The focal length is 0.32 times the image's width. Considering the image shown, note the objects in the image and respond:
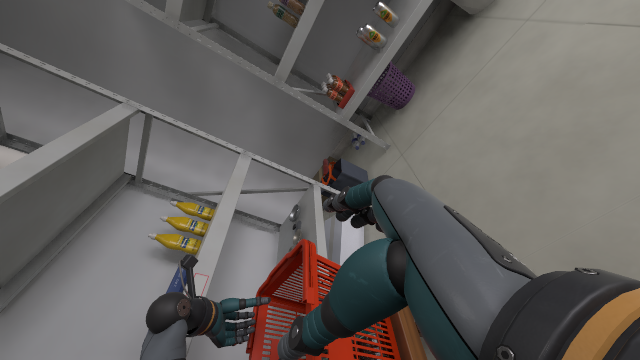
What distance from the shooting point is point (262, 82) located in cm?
173.8

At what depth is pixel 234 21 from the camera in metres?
1.495

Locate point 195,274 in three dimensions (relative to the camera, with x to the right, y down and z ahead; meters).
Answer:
(-0.371, 0.281, 0.669)

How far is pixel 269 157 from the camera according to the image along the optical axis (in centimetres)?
215.3

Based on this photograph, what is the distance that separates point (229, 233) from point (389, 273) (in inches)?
59.39

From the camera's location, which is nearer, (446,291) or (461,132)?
(446,291)

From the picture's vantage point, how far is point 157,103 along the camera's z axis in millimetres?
1784

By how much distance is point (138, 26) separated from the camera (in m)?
1.479

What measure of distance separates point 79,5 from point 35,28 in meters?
0.363

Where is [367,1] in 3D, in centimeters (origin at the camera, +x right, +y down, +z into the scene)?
(31.2, -117.1, 147.5)

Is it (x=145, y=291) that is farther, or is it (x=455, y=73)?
(x=455, y=73)

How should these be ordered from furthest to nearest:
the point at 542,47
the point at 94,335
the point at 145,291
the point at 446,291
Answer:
the point at 145,291, the point at 542,47, the point at 94,335, the point at 446,291

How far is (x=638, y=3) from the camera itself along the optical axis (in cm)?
68.8

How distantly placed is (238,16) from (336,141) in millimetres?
1170

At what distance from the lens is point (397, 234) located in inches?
3.83

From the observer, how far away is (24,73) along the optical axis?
147.5 cm

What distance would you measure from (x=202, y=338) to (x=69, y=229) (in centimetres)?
73.7

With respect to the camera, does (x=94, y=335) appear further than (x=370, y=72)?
No

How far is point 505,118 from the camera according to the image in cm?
91.1

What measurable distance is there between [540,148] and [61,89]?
268.8 centimetres

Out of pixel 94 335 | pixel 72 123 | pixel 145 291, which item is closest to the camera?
pixel 94 335

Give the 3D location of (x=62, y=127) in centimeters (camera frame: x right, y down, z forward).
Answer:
(-154.6, -31.5, 134.9)

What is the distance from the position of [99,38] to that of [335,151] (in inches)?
73.67
